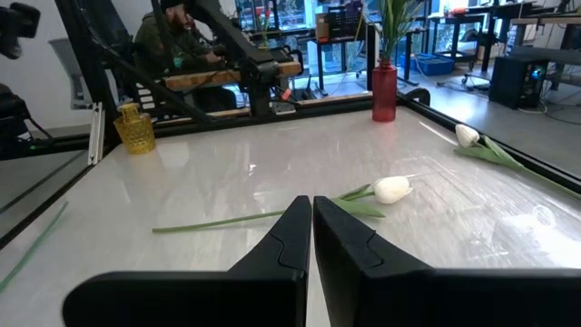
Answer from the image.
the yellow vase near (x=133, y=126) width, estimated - 7.0 cm.
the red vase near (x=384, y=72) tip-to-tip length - 13.6 cm.
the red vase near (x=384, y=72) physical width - 4.8 cm.
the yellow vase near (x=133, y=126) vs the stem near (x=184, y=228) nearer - The stem.
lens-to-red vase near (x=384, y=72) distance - 62.4 cm.
